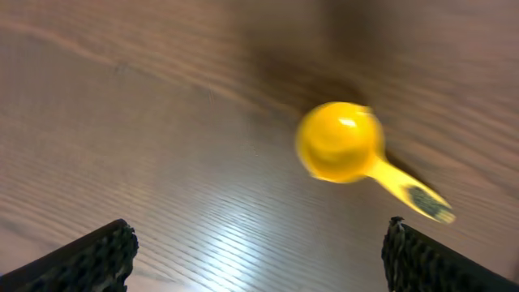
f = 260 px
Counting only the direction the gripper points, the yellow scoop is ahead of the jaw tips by twelve centimetres.
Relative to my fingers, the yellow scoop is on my right.
